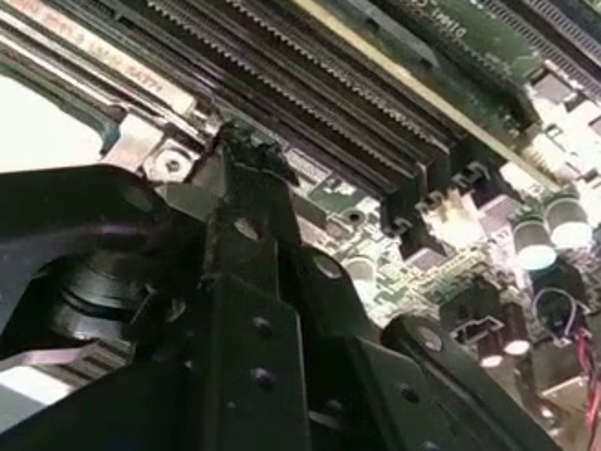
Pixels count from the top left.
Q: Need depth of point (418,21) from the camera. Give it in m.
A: about 0.140m
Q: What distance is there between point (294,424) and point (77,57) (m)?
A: about 0.100m
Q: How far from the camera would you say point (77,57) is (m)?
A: about 0.147m
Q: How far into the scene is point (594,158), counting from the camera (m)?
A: about 0.162m
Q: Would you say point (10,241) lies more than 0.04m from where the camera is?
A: yes
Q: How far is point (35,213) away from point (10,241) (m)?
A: about 0.007m
